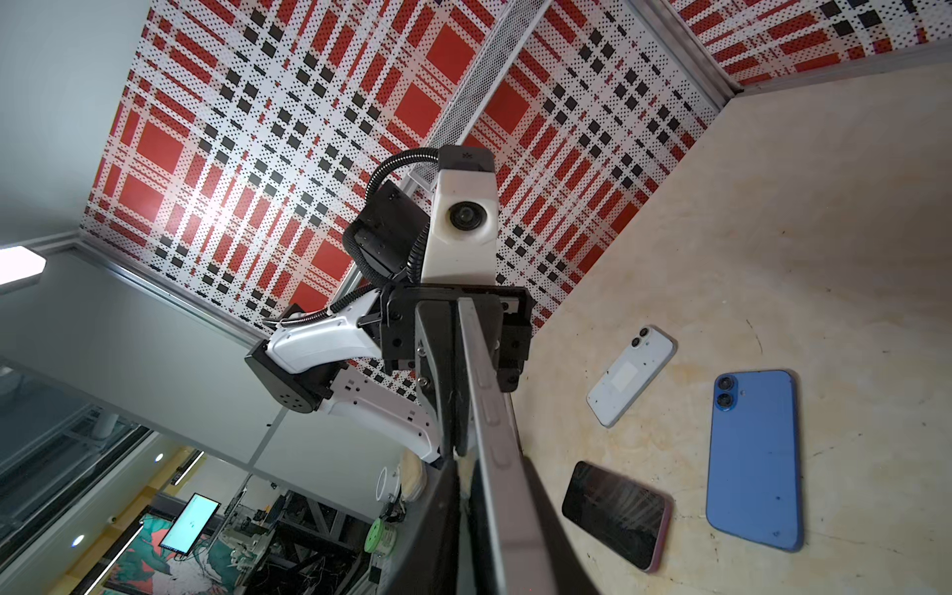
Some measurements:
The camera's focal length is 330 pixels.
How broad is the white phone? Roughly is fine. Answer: about 6 cm
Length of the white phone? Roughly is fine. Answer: about 15 cm
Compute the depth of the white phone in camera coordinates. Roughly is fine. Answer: about 47 cm
